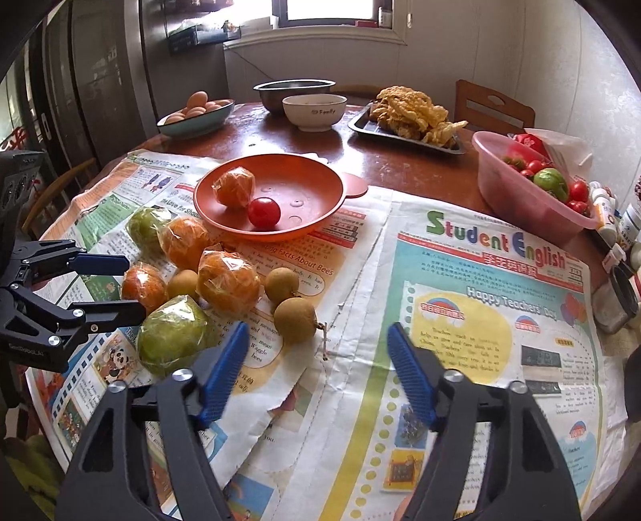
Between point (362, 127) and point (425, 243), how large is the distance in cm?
31.6

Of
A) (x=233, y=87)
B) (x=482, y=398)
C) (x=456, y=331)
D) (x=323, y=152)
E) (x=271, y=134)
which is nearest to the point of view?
(x=482, y=398)

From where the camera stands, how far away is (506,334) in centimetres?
14.0

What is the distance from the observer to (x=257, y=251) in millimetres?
196

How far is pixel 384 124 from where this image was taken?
39.9 centimetres

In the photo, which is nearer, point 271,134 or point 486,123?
point 271,134

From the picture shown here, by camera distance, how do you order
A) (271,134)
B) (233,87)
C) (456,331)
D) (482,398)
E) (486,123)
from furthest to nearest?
(233,87)
(486,123)
(271,134)
(456,331)
(482,398)

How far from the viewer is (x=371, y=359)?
13.8 centimetres

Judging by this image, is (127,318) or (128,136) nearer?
(127,318)

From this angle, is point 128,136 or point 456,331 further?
point 128,136

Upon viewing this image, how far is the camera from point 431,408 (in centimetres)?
6.3

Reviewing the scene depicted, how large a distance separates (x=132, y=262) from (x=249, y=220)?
0.129 m

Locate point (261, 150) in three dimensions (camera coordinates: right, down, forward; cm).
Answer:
(-8.6, -17.4, 34.0)

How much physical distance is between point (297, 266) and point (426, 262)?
0.105 m

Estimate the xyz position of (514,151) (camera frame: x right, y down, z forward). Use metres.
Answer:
(0.310, -0.179, 0.263)

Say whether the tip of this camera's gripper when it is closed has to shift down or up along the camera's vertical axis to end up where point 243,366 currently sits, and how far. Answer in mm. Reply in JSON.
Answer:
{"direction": "down", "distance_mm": 25}

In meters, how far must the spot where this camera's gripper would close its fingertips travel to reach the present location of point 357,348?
0.030

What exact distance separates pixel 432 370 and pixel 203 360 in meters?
0.087

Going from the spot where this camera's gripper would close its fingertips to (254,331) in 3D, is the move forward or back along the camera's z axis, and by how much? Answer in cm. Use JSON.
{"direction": "forward", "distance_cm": 2.1}

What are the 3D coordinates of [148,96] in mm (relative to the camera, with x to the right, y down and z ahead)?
(-613, -606, 568)

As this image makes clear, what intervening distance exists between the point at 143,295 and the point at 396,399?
17.3 cm

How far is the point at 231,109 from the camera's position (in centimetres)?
43.3

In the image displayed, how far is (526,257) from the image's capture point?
18.2 cm

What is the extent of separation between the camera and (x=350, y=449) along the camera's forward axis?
0.103 metres

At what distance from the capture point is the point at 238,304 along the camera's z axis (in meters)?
0.138

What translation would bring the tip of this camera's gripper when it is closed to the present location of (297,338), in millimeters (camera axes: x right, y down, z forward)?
(-13, 6, 8)

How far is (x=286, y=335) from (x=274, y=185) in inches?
6.99
